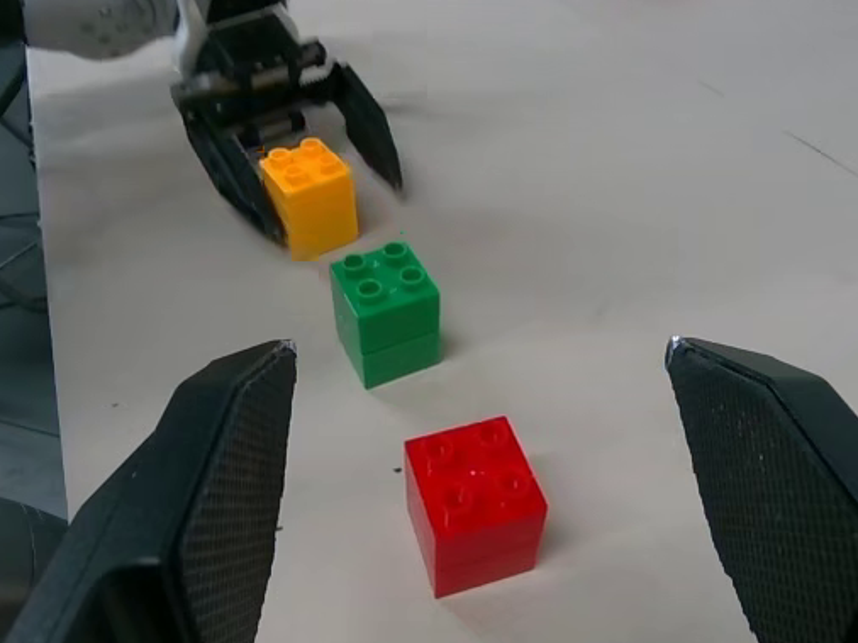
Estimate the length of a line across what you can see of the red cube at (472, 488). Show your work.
True size ≈ 4.8 cm
Edge pixels: (454, 427), (499, 579)
Size in the image = √((499 - 454)² + (579 - 427)²) = 159 px
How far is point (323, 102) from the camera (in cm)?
35.8
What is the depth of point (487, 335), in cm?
27.6
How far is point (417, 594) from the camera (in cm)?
20.0
